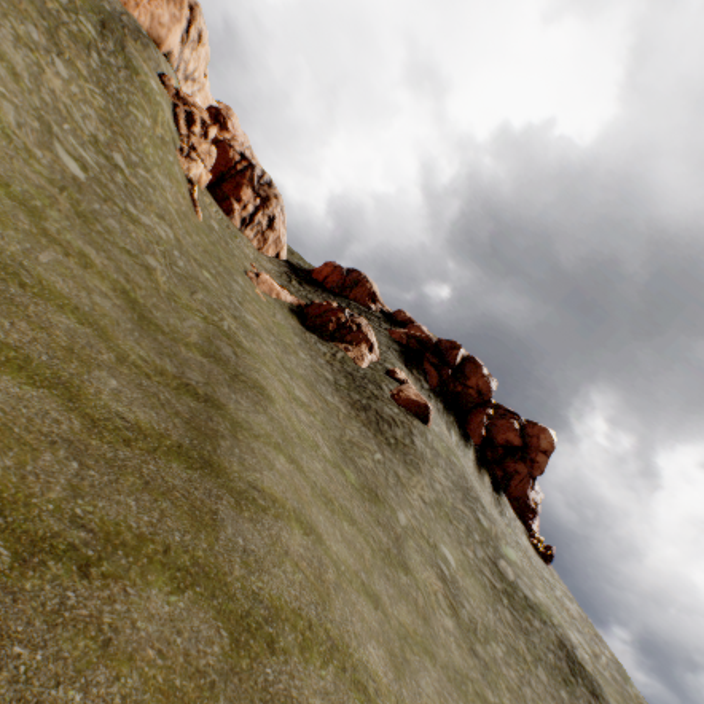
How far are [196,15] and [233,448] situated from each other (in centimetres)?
6916

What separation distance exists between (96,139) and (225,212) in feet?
61.4

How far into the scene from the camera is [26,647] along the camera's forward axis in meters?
4.85

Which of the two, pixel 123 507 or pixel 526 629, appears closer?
pixel 123 507

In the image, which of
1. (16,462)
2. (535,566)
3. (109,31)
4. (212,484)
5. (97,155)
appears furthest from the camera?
(535,566)

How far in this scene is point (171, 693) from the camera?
5559 millimetres

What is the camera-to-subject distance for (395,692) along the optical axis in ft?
32.3

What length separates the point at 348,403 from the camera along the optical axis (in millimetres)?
26117

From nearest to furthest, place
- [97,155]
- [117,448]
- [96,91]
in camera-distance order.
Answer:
[117,448] → [97,155] → [96,91]

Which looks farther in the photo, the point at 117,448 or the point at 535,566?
the point at 535,566

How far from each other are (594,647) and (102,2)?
168ft

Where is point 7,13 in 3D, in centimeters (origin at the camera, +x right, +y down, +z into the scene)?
(-1252, -1211, 1993)

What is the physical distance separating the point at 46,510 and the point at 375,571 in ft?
32.3

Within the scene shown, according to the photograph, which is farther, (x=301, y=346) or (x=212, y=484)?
(x=301, y=346)

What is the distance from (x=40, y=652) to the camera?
4.90 metres

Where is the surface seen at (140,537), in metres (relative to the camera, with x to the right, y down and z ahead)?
(-3.06, 2.71, 7.12)

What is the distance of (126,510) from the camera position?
741 cm

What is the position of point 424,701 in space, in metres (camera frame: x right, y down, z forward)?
(1.68, 8.08, 10.94)

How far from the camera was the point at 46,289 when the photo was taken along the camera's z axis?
441 inches

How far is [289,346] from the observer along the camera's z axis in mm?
26357

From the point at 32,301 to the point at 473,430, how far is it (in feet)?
114

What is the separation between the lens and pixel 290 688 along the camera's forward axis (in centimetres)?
695

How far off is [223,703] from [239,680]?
453 mm
